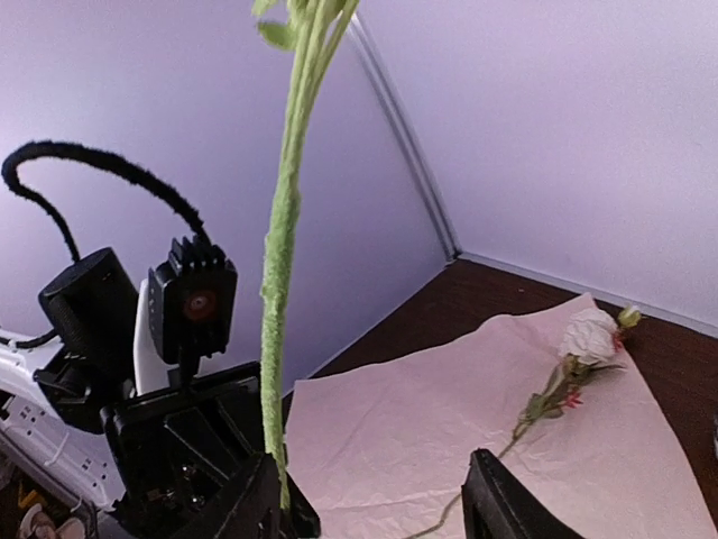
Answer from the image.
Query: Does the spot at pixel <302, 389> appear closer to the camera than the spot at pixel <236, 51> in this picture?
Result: nope
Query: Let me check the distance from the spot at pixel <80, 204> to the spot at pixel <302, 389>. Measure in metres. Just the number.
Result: 0.505
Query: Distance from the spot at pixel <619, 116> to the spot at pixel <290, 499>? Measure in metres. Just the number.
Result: 0.499
